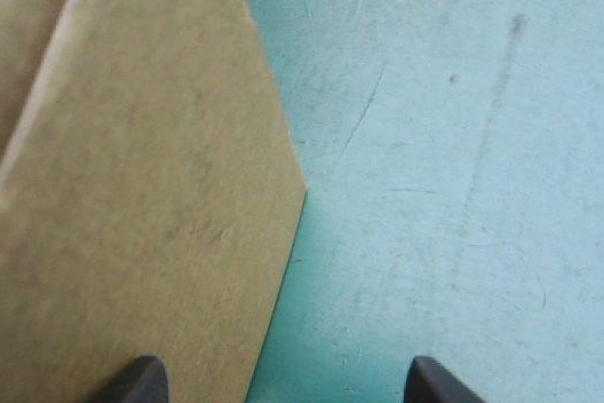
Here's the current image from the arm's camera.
how far r the fingers from the teal-green desk cover at x=483, y=172
Roughly is fine. -> 7 inches
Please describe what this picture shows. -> The picture shows a brown cardboard object, apparently a box, on a scuffed teal surface, with two dark gripper tips visible at the bottom edge.
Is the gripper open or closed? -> The gripper is open.
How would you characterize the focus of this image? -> The image is somewhat soft, with the nearest part of the brown object and the gripper tips appearing blurred.
